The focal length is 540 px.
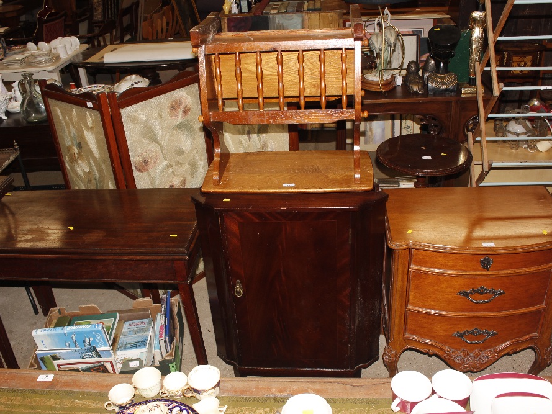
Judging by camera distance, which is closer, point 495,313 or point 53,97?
point 495,313

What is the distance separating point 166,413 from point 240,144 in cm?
171

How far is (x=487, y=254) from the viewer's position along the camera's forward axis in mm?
2022

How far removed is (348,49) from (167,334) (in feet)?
4.88

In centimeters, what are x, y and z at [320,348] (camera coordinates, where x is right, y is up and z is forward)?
(19, -62, 233)

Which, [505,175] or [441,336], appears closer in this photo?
[441,336]

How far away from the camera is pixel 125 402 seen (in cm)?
174

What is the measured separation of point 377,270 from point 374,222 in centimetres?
23

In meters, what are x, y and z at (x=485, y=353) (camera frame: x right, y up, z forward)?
(0.89, -0.62, 2.27)

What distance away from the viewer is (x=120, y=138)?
8.75ft

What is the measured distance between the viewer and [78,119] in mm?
2766

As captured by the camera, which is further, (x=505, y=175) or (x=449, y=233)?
(x=505, y=175)

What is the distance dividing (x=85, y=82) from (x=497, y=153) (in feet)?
11.6

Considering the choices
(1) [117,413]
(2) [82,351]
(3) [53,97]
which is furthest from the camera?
(3) [53,97]

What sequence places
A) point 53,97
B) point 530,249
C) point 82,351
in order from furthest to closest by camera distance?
point 53,97 > point 82,351 > point 530,249

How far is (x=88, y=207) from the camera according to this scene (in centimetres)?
246

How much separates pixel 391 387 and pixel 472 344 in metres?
0.72

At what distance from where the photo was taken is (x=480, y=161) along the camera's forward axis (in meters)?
3.10

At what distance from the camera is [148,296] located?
3067 millimetres

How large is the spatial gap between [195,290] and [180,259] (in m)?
1.21

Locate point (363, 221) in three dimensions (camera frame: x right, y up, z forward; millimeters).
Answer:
(329, -54, 2012)

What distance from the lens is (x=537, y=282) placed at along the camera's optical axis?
84.2 inches

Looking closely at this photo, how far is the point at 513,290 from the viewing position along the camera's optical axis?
2.13 metres
